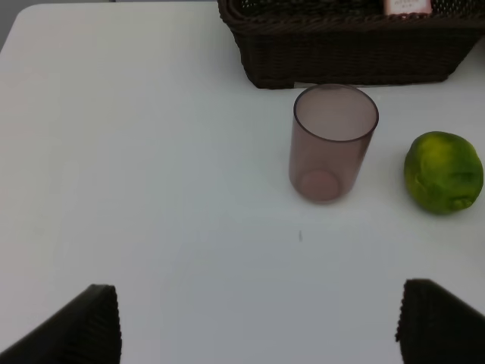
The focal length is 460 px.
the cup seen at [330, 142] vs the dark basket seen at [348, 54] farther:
dark basket
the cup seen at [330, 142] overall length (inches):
4
